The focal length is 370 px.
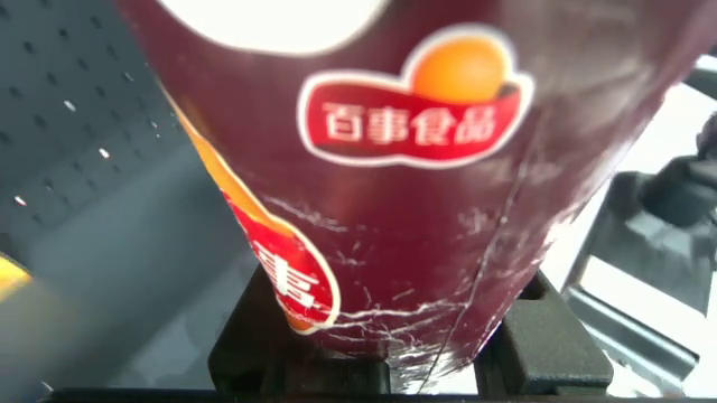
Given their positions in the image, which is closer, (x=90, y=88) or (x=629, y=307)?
(x=90, y=88)

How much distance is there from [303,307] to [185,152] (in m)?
0.381

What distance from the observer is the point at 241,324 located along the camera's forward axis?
0.248 ft

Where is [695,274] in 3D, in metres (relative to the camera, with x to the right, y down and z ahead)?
(0.409, 0.085, 0.444)

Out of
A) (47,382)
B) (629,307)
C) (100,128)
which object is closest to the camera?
(47,382)

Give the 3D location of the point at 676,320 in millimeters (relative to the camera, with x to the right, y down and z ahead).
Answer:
(355, 130, 408)

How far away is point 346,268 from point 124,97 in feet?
1.203

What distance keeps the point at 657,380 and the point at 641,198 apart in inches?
9.34

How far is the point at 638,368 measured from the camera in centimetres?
39.5

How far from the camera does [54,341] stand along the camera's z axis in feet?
0.868

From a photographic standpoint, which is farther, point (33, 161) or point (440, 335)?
point (33, 161)

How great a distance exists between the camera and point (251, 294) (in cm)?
8.1

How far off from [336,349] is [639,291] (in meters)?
0.496

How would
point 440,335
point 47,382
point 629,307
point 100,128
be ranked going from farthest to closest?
point 629,307
point 100,128
point 47,382
point 440,335

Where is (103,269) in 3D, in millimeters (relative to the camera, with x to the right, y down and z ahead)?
(-213, 53, 302)

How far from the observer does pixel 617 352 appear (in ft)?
1.342

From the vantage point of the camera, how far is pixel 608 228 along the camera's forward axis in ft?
1.600

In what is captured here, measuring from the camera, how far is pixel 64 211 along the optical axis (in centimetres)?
32.8

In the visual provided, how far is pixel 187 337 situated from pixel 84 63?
0.236 meters

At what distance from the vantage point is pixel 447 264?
0.048m

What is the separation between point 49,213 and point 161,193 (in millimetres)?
90

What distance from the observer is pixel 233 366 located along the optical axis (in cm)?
6.7
